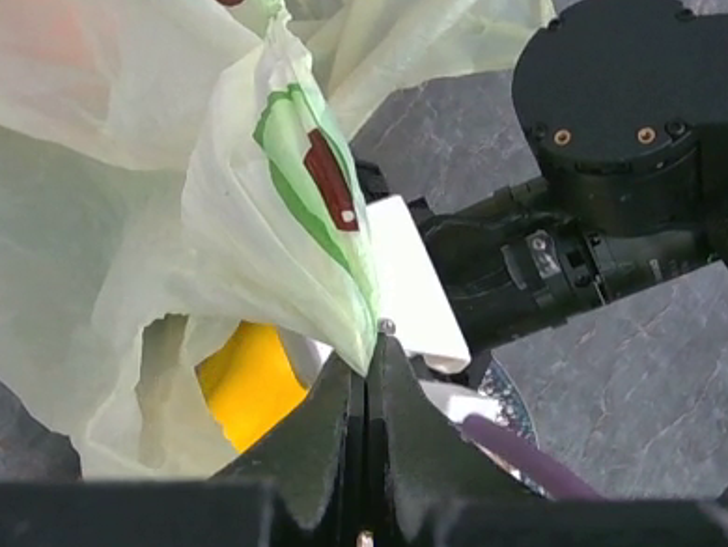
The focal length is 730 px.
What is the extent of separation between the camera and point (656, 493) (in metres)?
0.033

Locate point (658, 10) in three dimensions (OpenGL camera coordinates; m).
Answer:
(0.082, 0.073, -0.200)

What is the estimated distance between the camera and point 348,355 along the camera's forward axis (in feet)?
0.421

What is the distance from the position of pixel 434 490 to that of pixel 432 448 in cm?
1.3

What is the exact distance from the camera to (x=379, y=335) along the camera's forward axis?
142 mm

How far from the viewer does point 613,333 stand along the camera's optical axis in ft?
1.705

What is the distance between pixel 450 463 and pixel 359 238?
6.2 cm

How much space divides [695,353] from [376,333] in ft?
1.602

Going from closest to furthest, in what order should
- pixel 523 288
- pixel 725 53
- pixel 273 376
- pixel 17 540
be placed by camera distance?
1. pixel 17 540
2. pixel 725 53
3. pixel 523 288
4. pixel 273 376

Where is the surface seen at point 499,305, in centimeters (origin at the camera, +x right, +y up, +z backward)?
(5.1, -1.2, -27.3)

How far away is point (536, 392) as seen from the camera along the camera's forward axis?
1.586 feet

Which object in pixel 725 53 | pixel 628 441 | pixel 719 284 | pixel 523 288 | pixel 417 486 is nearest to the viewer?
pixel 417 486

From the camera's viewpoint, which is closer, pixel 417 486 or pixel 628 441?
pixel 417 486

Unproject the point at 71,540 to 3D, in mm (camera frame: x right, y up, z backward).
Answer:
(-13, -12, -32)

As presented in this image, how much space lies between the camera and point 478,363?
0.298 meters

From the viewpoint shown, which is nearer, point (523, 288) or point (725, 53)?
point (725, 53)

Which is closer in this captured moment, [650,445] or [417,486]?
[417,486]

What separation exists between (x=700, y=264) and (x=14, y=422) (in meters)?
0.310

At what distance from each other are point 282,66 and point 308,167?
2.3 centimetres

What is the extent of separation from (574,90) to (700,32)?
0.118 ft

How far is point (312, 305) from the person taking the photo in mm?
138

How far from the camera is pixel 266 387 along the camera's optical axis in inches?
12.72

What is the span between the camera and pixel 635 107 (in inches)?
7.60
